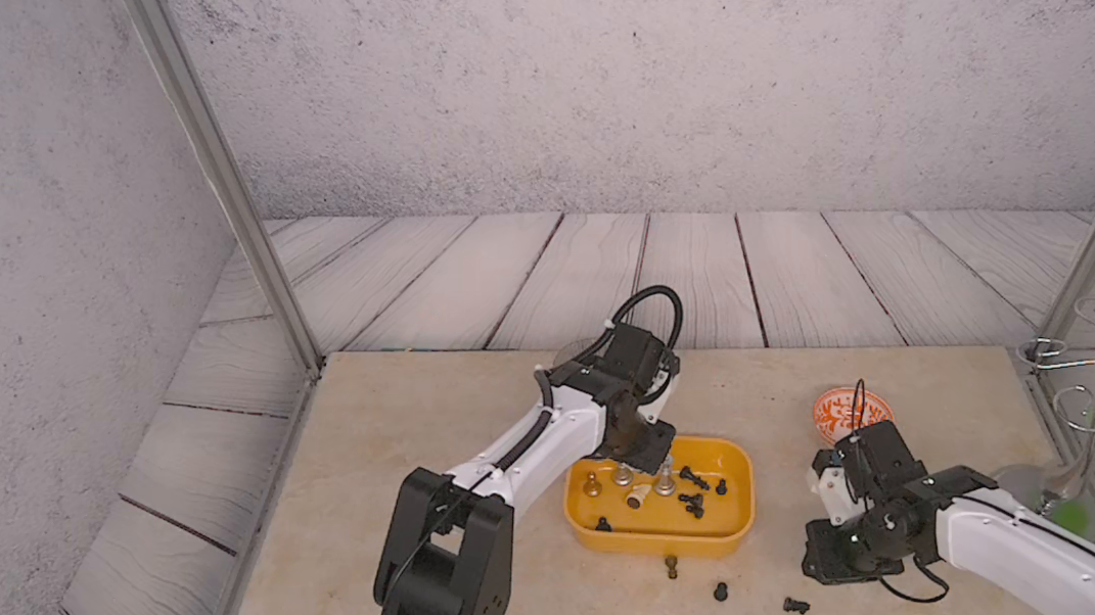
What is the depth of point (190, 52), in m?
0.907
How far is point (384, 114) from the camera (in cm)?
96.9
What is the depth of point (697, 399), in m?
1.198
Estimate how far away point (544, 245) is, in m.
1.127
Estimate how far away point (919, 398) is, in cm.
117.6
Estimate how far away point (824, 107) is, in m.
0.966
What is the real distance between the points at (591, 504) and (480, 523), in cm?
48.1
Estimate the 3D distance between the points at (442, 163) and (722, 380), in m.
0.516
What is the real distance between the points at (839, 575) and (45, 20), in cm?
93.4
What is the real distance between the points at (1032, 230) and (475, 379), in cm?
86.0
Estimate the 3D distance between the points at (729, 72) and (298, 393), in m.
0.828
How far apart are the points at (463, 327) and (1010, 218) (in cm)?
83.0
